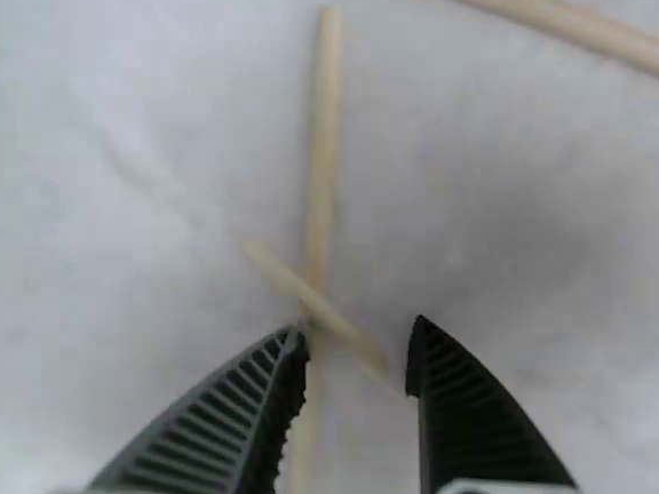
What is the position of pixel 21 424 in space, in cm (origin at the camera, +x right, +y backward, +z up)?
(-8.5, -14.5, -4.9)

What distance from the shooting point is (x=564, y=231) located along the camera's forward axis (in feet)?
0.414

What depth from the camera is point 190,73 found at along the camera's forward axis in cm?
12.1

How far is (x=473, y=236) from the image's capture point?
0.127 m

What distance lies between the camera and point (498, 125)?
0.121 meters

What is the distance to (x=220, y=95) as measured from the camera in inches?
4.78

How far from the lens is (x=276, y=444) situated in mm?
103

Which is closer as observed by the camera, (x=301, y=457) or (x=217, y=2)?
(x=217, y=2)

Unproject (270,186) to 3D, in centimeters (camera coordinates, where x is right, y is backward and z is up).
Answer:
(-1.4, -12.6, 1.5)

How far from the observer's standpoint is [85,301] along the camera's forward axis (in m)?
0.135

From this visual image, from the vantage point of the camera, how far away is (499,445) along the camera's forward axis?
88 millimetres

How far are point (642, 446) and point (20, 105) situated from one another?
18.2 cm

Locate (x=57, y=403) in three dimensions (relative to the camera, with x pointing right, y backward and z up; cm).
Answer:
(-7.4, -14.3, -4.3)

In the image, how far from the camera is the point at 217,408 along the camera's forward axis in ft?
0.325

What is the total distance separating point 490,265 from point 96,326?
0.338ft

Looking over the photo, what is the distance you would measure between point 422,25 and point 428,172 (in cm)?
3.3

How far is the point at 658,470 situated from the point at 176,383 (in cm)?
13.4

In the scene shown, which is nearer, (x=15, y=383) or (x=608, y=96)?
(x=608, y=96)

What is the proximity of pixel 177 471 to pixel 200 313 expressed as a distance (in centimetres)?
5.4

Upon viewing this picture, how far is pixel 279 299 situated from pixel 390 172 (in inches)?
1.68
